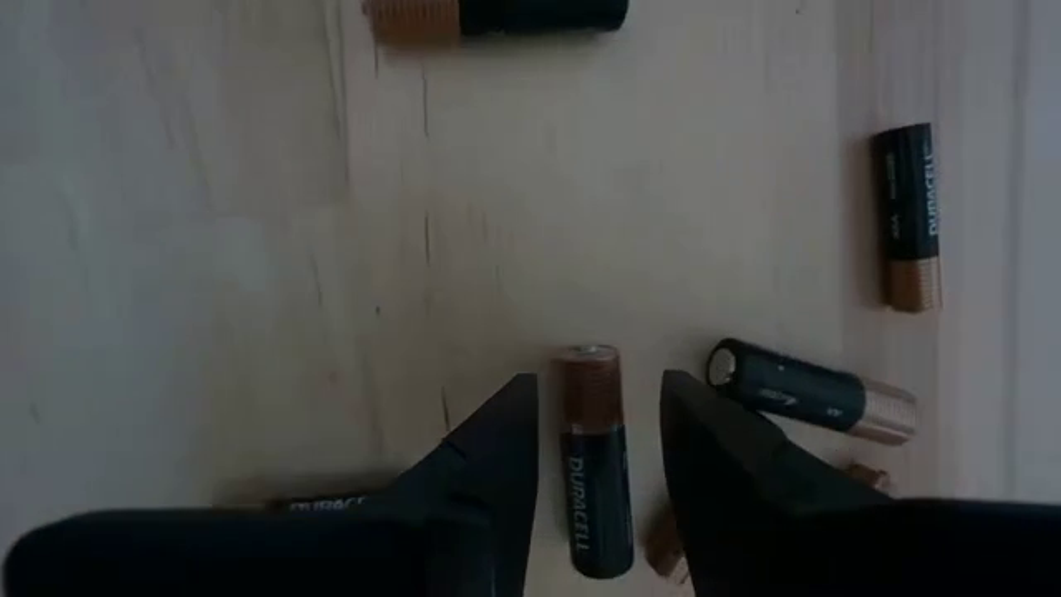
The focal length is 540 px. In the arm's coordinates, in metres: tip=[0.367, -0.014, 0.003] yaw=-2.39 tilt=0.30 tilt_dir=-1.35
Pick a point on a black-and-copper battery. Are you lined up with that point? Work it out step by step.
Black-and-copper battery: at (592, 481)
Going straight down, the gripper lands at: (585, 393)
Gap right in the picture ≈ 0.001 m
Gap up in the picture ≈ -0.018 m
Picture right, in the arm's axes = (cos(yaw), sin(yaw)) = (cos(-2.39), sin(-2.39)) = (-0.731, -0.683)
Picture up, in the arm's axes = (-sin(yaw), cos(yaw)) = (0.683, -0.731)
Move = gap right × picture right + gap up × picture up = 0.001 × (-0.731, -0.683) + (-0.018) × (0.683, -0.731) = (-0.013, 0.012) m
Target = tip + move = (0.367, -0.014) + (-0.013, 0.012) = (0.354, -0.002) m
Distance to move = √((-0.013)² + 0.012²) = 0.018 m
Lined up (within 0.02 m)? 0.018 < 0.02, so yes
